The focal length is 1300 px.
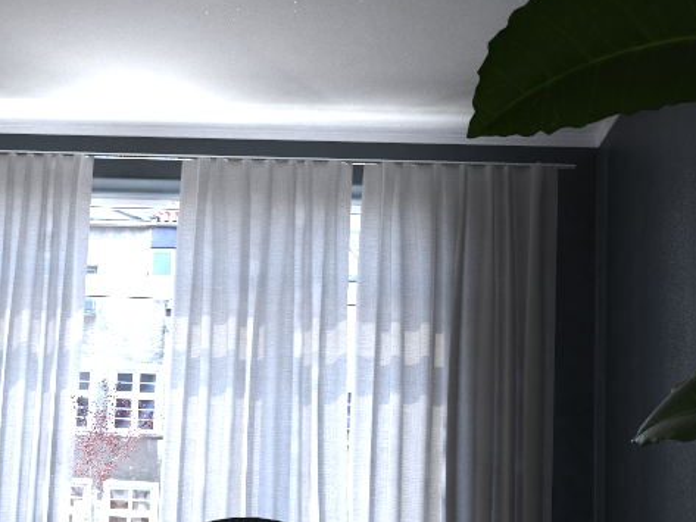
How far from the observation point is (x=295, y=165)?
6.46m

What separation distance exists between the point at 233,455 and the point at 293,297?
812 mm

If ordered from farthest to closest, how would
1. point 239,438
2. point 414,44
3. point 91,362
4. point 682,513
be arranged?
point 91,362, point 239,438, point 414,44, point 682,513

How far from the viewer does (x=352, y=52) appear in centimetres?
581

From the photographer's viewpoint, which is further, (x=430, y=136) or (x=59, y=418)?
(x=430, y=136)

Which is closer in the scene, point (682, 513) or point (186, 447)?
point (682, 513)

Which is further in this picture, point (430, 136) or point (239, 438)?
point (430, 136)

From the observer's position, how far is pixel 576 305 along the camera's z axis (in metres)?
6.56

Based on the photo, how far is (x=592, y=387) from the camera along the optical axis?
21.2 feet

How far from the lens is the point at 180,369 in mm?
6220

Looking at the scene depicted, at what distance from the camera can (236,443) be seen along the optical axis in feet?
20.0

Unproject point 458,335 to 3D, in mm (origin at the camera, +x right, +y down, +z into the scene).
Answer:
(518, 359, 6273)

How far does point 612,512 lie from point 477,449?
670mm

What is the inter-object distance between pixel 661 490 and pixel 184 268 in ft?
8.15

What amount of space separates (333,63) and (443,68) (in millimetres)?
487

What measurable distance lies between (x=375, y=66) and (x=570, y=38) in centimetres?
499

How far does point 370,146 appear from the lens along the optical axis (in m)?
6.73

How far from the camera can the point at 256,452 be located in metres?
6.10

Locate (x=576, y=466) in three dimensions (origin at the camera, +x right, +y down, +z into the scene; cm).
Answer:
(109, 99, 635)

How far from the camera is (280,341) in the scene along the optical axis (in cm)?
626

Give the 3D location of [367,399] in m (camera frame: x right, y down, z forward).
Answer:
(0.09, 0.66, 6.22)

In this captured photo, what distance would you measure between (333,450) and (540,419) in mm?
980

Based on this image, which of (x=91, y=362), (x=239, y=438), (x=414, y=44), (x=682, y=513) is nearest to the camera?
(x=682, y=513)
